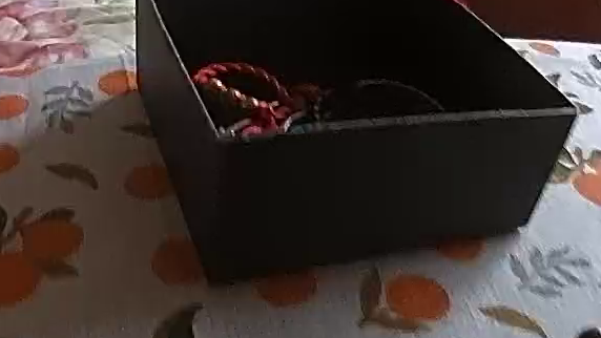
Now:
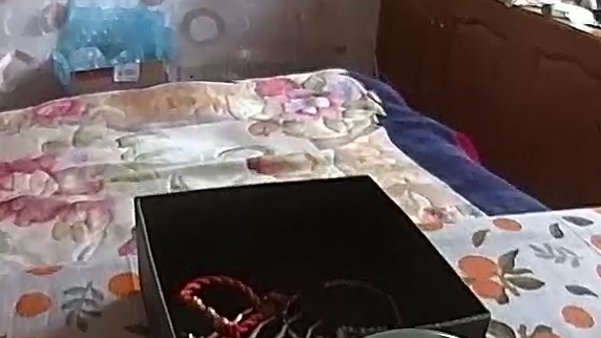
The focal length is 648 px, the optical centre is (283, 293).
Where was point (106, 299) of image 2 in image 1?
[96, 98]
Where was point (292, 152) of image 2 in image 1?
out of view
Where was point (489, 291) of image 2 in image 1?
hidden
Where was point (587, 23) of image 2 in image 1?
out of view
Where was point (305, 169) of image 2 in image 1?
hidden
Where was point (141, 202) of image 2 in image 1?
out of view
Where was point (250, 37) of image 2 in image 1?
out of view
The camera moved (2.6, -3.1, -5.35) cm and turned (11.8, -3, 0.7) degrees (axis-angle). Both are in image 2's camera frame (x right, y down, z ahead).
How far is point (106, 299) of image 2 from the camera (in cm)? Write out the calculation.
In image 1: (96, 98)
Lens distortion: too large to triangulate
Estimated depth ~ 33.6 cm
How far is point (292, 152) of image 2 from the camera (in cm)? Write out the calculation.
In image 1: out of view, so can't triangulate
Estimated depth ~ 118.0 cm
